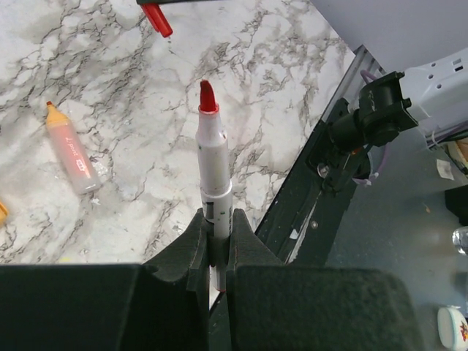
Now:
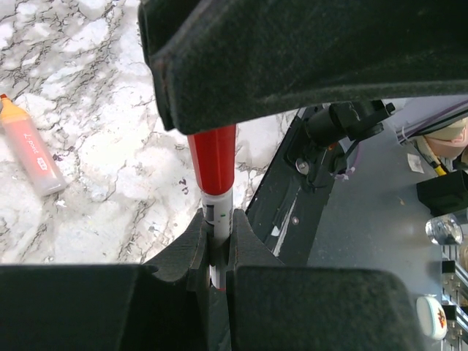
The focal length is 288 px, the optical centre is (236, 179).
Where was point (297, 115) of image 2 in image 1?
[322, 119]
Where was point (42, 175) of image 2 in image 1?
[80, 176]
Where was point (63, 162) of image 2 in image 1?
[98, 163]
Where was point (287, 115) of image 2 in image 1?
[310, 119]
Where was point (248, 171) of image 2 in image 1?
[270, 174]
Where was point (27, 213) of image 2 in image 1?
[66, 209]
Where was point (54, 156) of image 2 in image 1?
[91, 158]
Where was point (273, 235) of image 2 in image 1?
[292, 238]
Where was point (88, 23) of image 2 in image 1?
[123, 32]
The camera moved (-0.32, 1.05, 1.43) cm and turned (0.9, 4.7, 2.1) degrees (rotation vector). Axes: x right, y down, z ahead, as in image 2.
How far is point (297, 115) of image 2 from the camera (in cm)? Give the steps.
In image 1: (322, 119)
Lens distortion: small
Corrected for the turn = (322, 119) rotated by (-0.9, -4.7, -2.1) degrees = (295, 122)
Parallax in y = 122 − 115 = 7 px, too small to triangulate
Depth by eye ≈ 52.6 cm
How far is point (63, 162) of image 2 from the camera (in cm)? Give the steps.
In image 1: (98, 163)
Lens distortion: small
Corrected for the turn = (98, 163) rotated by (-0.9, -4.7, -2.1) degrees = (67, 173)
Parallax in y = 173 − 162 = 11 px
Pixels from centre = 173 − 179 = -6 px
Depth = (focal length × move down − pixels from centre × move ahead) / parallax = (288 × 1.05 − (-6) × 1.43) / 11 = (302.4 − (-8.58)) / 11 = 310.98 / 11 = 28.3 cm
